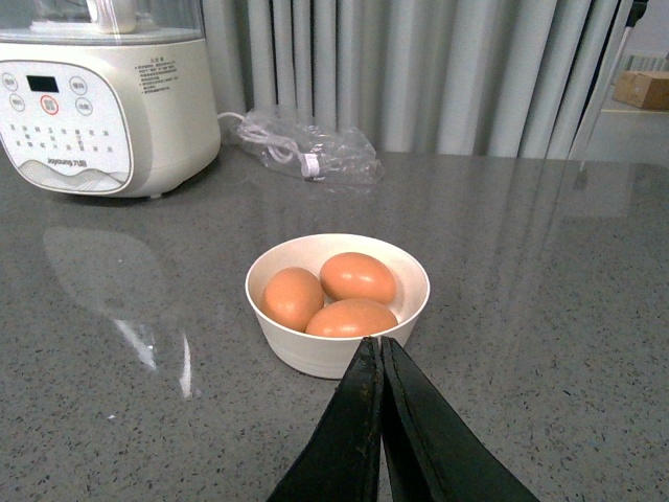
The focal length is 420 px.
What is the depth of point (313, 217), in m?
0.462
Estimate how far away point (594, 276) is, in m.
0.365
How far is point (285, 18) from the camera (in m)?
0.595
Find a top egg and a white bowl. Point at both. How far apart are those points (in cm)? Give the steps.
Top egg: pixel (351, 274), depth ≈ 29.0 cm
White bowl: pixel (319, 356), depth ≈ 23.5 cm
Difference across the image ≈ 4.8 cm
Depth difference = 29.0 - 23.5 = 5.5 cm
Distance = √(difference across the image² + depth difference²) = √(4.8² + 5.5²) = 7.3 cm
